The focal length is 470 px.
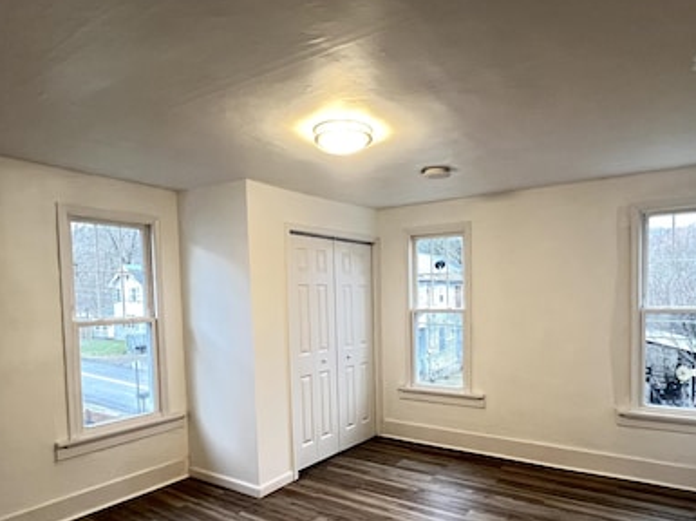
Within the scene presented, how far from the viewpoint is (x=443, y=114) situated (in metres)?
2.41

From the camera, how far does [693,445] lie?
3072 millimetres

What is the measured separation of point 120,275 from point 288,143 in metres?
1.87

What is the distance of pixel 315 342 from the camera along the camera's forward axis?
4.19 m

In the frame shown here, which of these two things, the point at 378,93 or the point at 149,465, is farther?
the point at 149,465

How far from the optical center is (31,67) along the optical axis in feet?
6.72

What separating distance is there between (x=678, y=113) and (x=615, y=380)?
2066mm

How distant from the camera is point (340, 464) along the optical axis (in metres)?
4.07

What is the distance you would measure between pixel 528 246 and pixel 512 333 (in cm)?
77

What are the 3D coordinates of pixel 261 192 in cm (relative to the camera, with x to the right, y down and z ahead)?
(-63, -48, 376)

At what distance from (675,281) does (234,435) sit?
3.58 metres

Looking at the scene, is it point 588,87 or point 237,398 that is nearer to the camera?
point 588,87

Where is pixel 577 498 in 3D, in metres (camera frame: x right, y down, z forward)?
(1.67, 1.73, 3.07)

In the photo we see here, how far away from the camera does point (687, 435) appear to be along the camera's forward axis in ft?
10.2

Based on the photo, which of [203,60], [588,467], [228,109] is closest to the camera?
[203,60]

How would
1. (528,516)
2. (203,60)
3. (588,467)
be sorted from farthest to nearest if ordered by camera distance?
1. (588,467)
2. (528,516)
3. (203,60)

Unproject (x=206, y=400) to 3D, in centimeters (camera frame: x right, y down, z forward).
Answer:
(-114, 117, 390)

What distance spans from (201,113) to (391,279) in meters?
2.77

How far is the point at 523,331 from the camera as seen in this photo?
3.94 metres

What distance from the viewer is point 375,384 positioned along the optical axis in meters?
4.86

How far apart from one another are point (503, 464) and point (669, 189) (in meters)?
2.57

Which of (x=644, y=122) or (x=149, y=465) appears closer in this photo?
(x=644, y=122)

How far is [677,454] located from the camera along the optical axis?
3133 mm
